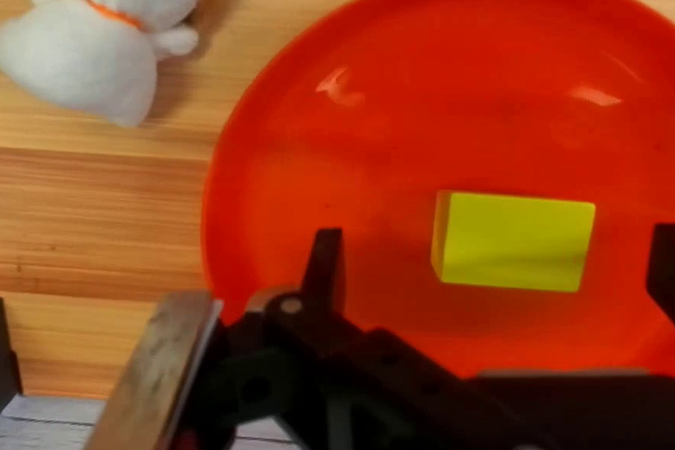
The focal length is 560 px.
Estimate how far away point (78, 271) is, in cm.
22.6
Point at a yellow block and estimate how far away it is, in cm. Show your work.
Location: (514, 243)
Endpoints: (431, 235), (589, 248)
Size in pixels = sqrt((589 - 431)^2 + (248 - 235)^2) = 159 px
True size: about 5.6 cm
Depth = focal length * true size / size in pixels = 560 * 5.6 / 159 = 19.7 cm
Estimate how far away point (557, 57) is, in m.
0.187
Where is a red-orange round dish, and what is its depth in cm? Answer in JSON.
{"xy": [481, 83], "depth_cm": 19.1}
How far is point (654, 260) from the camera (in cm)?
16.0
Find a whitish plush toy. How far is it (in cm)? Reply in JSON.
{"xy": [119, 5], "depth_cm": 16.6}
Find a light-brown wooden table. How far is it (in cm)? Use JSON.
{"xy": [81, 215], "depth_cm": 21.8}
